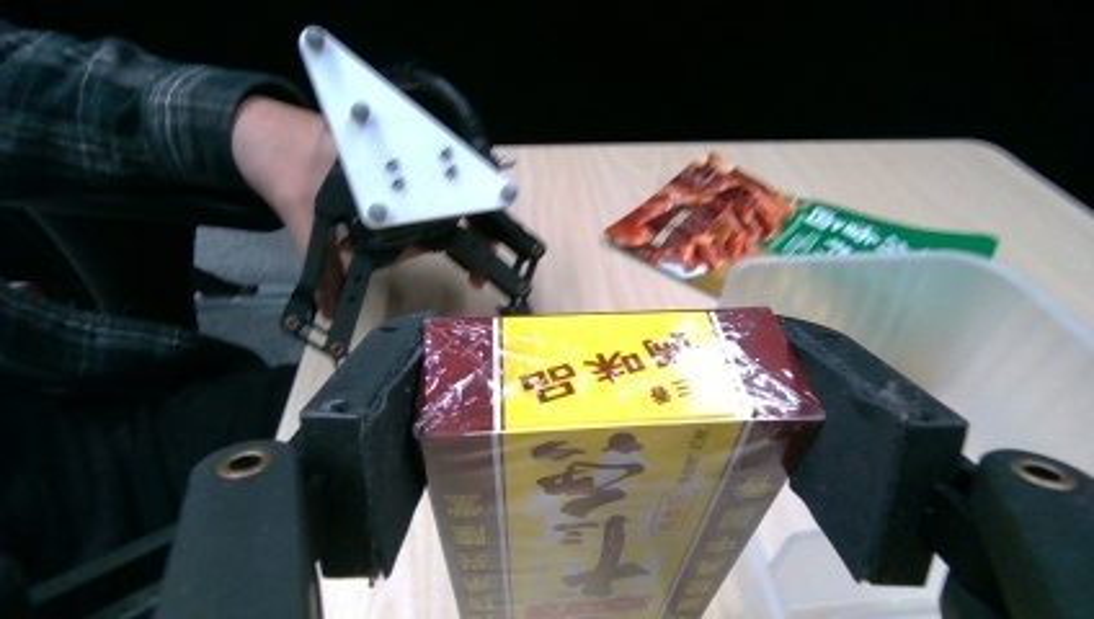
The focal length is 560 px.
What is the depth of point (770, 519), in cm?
25.4
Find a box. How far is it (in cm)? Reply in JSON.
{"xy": [617, 426], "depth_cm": 7.3}
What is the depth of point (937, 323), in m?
0.275
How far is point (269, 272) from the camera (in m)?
1.362
